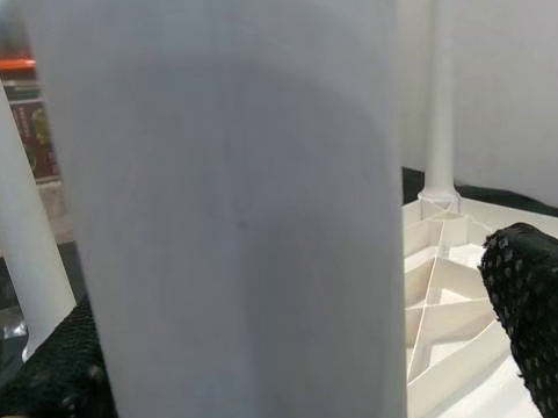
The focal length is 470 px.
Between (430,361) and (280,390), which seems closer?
(280,390)

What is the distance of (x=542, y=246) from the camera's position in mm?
83

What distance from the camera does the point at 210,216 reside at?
0.163ft

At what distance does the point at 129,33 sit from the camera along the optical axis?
0.046 metres

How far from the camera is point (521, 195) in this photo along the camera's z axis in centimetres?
67.7

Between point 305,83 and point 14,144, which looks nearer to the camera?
point 305,83

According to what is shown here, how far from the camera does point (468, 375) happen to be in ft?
1.000

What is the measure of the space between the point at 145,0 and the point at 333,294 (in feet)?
0.118

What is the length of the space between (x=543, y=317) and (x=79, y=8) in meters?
0.079

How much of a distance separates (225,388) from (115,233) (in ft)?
0.072

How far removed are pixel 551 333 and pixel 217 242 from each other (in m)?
0.058

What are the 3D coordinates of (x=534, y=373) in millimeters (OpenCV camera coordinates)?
(43, 28, 78)

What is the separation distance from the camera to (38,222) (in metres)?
0.299

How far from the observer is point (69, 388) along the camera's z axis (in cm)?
6.1

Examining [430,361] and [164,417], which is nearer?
[164,417]

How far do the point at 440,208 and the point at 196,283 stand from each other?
554 millimetres

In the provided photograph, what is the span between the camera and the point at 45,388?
0.198 feet

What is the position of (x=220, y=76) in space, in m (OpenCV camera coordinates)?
(-0.006, -0.013, 0.047)

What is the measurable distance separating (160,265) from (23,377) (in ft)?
0.093

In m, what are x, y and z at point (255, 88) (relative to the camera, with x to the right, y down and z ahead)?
(-0.002, -0.012, 0.047)

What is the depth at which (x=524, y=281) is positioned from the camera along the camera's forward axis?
81 millimetres
